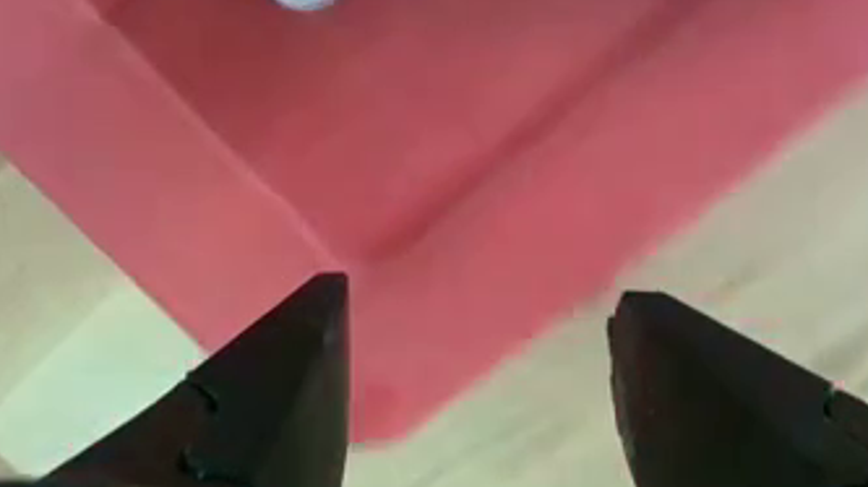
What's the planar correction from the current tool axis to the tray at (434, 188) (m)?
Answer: left 0.005, down 0.027
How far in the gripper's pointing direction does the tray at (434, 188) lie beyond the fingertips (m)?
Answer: 0.115
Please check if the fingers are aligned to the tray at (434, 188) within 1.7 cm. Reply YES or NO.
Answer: NO
